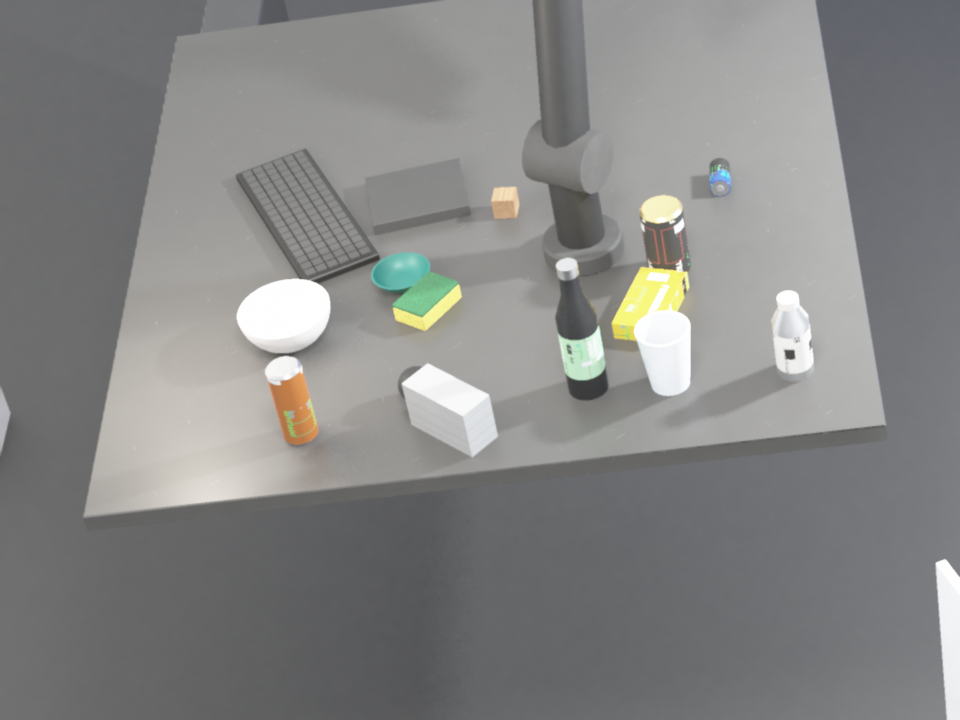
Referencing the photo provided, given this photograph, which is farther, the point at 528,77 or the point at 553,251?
the point at 528,77

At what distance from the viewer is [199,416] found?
12.672 feet

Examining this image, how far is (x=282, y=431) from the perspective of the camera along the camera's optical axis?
3769mm

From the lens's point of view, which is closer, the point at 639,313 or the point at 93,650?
the point at 639,313

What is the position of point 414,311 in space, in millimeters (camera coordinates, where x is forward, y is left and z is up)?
(3921, 101, 75)

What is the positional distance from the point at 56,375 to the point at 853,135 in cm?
181.8

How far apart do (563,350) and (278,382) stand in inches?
16.39

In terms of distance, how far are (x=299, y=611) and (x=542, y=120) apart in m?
1.297

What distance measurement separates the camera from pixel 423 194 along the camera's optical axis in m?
4.176

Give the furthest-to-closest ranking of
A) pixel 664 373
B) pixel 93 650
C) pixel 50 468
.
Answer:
pixel 50 468 → pixel 93 650 → pixel 664 373

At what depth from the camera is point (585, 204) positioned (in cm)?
391.8

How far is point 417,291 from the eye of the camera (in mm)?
3959

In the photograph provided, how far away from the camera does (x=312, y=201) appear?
4.224 metres

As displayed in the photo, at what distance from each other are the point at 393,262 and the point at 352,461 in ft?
1.486

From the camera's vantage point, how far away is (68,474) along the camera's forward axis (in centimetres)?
516.9

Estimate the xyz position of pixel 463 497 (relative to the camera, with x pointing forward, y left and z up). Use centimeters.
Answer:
(491.9, 3.2, -26.6)

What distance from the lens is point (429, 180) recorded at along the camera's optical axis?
4.204m
